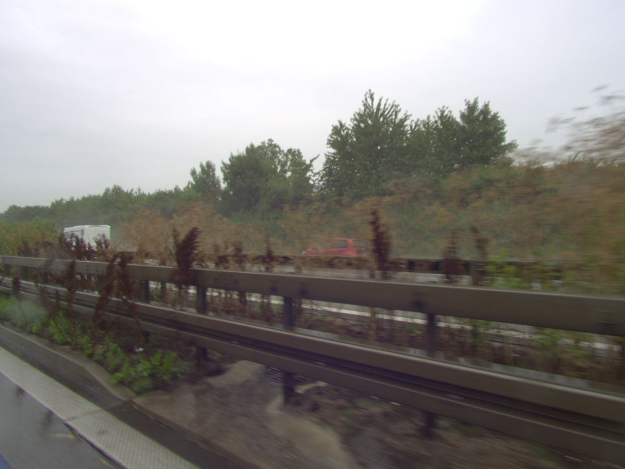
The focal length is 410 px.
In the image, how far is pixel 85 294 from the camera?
972 cm

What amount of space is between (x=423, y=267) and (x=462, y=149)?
115ft

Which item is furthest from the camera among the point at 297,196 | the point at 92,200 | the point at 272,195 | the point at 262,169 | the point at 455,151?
the point at 92,200

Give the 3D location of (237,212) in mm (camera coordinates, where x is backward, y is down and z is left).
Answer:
(-45927, -2443, 8552)

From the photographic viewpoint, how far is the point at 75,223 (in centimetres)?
7829

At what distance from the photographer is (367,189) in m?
33.9

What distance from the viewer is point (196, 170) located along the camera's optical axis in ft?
172

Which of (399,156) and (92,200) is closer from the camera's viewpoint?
(399,156)

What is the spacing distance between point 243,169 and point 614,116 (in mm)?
43507

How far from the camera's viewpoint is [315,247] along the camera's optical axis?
5.19 metres

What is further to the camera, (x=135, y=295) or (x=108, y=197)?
(x=108, y=197)

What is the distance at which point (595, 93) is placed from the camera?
2.95m

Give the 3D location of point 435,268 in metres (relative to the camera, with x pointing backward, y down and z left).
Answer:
(-4.25, 0.34, -1.27)

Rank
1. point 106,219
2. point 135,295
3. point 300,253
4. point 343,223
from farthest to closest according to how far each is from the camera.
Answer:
point 106,219 > point 135,295 > point 300,253 > point 343,223

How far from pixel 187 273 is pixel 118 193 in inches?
3125

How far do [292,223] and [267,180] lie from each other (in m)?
39.7

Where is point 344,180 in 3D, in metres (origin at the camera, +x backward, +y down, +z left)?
(-36.01, -4.60, -2.77)

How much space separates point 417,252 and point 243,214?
130 ft

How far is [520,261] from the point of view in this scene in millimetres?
4335

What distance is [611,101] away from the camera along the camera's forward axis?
2754 millimetres

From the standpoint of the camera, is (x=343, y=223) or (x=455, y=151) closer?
(x=343, y=223)

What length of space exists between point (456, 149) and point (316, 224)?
106 feet

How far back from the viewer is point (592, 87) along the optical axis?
279cm
